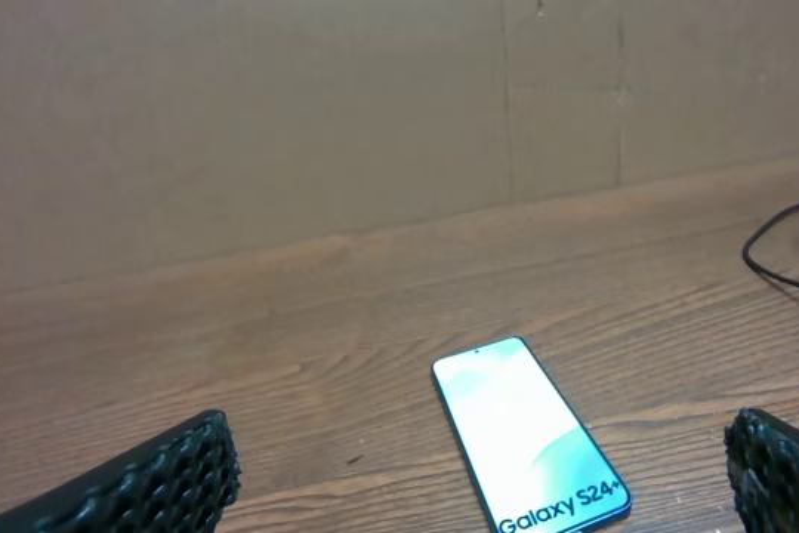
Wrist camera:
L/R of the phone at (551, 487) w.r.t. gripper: Right.
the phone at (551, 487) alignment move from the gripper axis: 0.047 m to the right, 0.150 m down.
